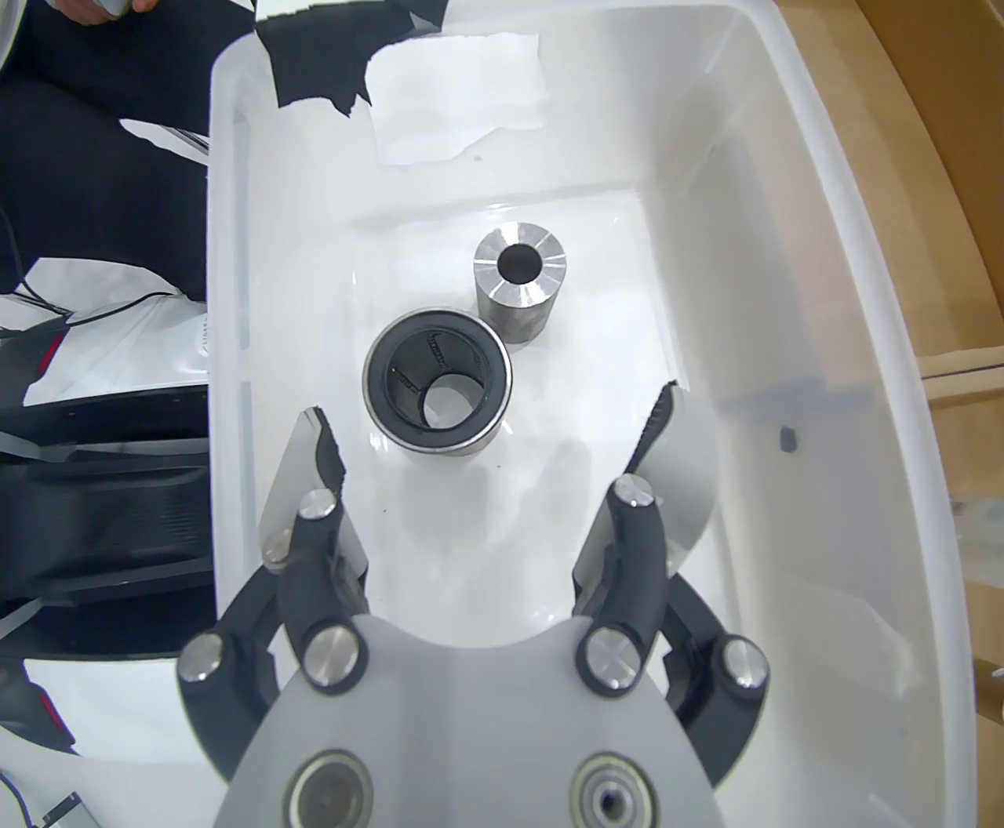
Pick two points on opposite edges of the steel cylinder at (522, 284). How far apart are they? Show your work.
Actual span ≈ 3.7 cm
Opposite edges: (472, 263), (556, 298)
Span in pixels = √((556 − 472)² + (298 − 263)²) = 91 px
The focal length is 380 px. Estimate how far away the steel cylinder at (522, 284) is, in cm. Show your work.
Distance from the camera = focal length × actual span / span in pixels = 380 × 3.7 / 91 = 15.5 cm
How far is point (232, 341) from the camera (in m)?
0.105
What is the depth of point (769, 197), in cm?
12.7
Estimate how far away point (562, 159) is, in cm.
18.7
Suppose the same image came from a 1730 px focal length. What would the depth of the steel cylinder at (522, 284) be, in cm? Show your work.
Distance from the camera = focal length × actual span / span in pixels = 1730 × 3.7 / 91 = 70.3 cm
